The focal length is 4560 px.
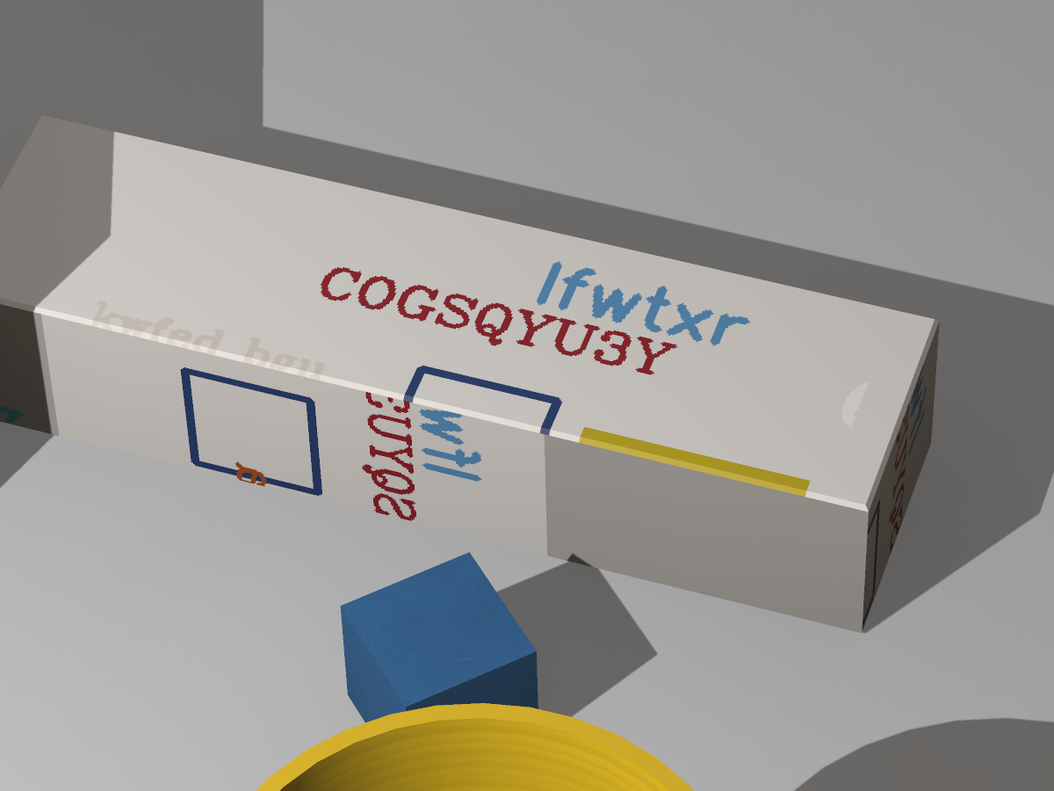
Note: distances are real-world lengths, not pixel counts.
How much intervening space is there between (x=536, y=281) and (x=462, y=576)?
6.6cm

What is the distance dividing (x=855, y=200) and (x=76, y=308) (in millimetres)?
167

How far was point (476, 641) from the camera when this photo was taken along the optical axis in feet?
2.694

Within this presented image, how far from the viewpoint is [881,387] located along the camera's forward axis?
2.775 ft

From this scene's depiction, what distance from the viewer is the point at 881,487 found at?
0.835 m

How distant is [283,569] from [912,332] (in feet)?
0.418

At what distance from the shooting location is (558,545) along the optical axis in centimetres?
86.4

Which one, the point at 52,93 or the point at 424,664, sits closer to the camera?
the point at 424,664

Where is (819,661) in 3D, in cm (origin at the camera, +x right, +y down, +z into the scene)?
(5.5, 5.0, 85.0)

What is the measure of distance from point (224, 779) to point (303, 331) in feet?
0.284

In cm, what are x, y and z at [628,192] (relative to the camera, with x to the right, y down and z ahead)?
(2.1, -4.2, 93.2)

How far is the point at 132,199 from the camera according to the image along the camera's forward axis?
2.893 feet

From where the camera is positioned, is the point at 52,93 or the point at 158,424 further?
the point at 52,93

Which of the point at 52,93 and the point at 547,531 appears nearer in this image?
the point at 547,531

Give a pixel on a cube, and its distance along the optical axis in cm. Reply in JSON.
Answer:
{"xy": [436, 644], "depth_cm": 82.1}

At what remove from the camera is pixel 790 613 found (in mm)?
856

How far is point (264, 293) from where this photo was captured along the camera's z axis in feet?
2.836

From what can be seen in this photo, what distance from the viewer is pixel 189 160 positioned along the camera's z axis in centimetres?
88.8
